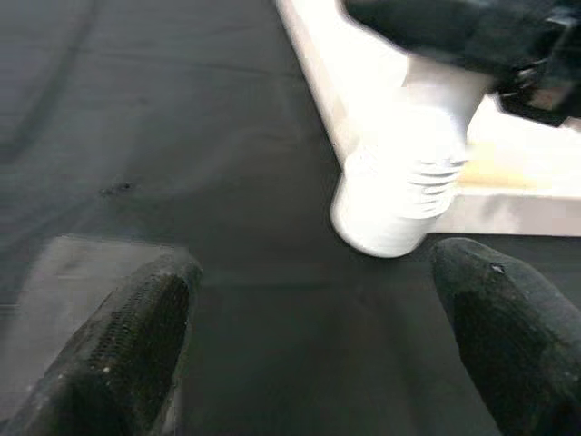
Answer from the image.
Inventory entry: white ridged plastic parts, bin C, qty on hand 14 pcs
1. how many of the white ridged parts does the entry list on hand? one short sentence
The entry lists 14 pcs on hand.
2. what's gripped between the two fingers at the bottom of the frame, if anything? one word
nothing
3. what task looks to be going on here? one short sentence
The gripper seems to be lining up with a white ridged cylindrical object, maybe to grasp it.
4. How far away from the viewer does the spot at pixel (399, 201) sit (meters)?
0.182 metres
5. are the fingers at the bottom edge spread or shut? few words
spread apart
